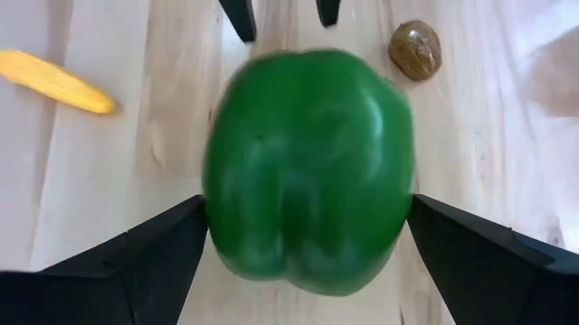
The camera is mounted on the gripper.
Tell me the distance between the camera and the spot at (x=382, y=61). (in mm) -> The spot at (x=382, y=61) sits about 168 millimeters away.
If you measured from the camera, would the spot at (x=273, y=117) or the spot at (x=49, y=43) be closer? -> Going with the spot at (x=273, y=117).
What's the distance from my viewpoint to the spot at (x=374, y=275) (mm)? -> Maybe 94 millimeters.
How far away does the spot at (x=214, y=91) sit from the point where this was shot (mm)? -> 161 millimeters, roughly.
